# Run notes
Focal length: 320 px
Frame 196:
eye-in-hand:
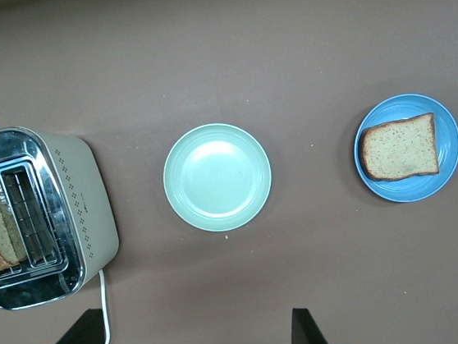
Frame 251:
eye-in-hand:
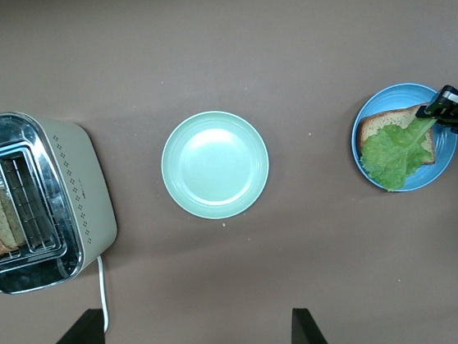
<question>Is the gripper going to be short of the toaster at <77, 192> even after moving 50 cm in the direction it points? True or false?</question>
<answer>False</answer>
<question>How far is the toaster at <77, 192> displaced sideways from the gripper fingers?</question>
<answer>Left by 20.1 cm</answer>
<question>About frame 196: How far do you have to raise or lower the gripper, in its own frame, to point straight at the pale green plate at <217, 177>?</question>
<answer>Up by 5.7 cm</answer>
